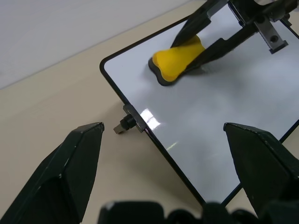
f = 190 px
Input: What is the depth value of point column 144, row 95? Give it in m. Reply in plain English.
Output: Point column 144, row 95 sits 0.195 m from the camera.
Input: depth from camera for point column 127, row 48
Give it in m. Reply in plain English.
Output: Point column 127, row 48 sits 0.208 m from the camera.
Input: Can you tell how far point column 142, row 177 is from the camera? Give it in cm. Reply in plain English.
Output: Seen from the camera, point column 142, row 177 lies at a depth of 22.4 cm.
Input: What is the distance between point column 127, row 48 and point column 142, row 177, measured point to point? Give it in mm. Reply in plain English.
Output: Straight-line distance, point column 127, row 48 to point column 142, row 177: 153 mm.
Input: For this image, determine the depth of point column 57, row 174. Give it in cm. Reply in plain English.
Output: In this image, the depth of point column 57, row 174 is roughly 5.9 cm.
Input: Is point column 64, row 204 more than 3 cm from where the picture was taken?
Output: Yes.
